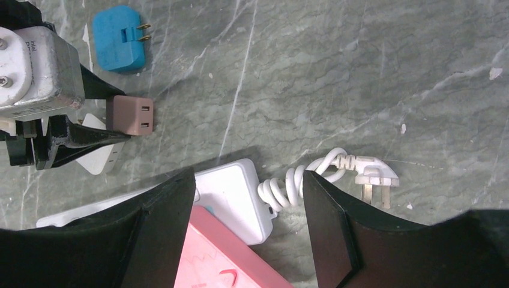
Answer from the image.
If the image were rotated by 180 degrees, would the blue two-pin plug lie to the left or right of the pink block near <219, 263>? -> right
Were the pink block near <219, 263> swapped with the blue two-pin plug, would the pink block near <219, 263> move toward the left side of the frame? -> yes
Where should a robot be, left or right of the brown USB adapter, to pull it away from the side edge of the picture it's nearest? -> right
